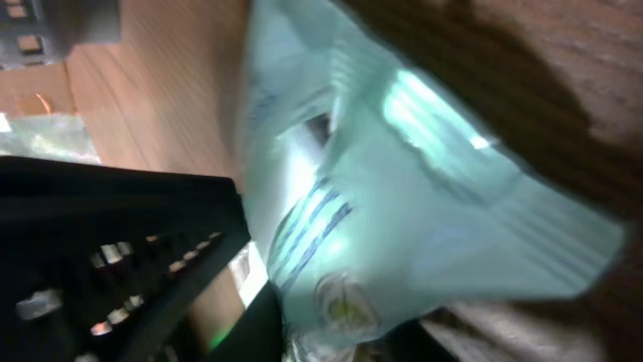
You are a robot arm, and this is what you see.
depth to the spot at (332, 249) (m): 0.08
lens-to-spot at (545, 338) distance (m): 0.06
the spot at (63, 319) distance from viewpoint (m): 0.08
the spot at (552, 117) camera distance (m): 0.05
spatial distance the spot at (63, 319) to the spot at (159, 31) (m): 0.16
